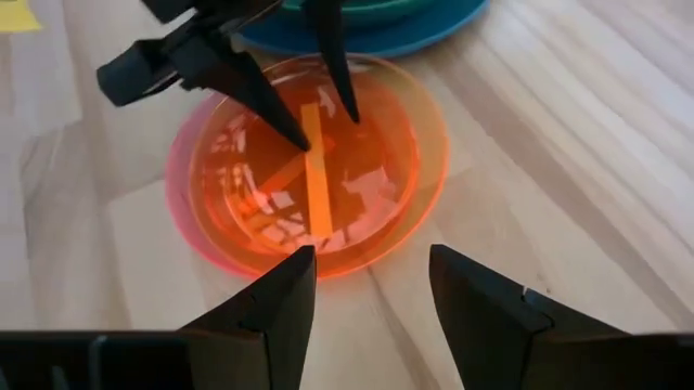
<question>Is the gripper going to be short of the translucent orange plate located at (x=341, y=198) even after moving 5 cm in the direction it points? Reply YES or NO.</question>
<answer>YES</answer>
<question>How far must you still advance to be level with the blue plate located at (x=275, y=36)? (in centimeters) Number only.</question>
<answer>19.1</answer>
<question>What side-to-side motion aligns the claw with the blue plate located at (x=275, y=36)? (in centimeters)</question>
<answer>6.2 to the left</answer>
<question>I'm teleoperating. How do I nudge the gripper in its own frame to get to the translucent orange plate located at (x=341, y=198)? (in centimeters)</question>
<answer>1.3 to the left, 2.1 down, 10.6 forward</answer>
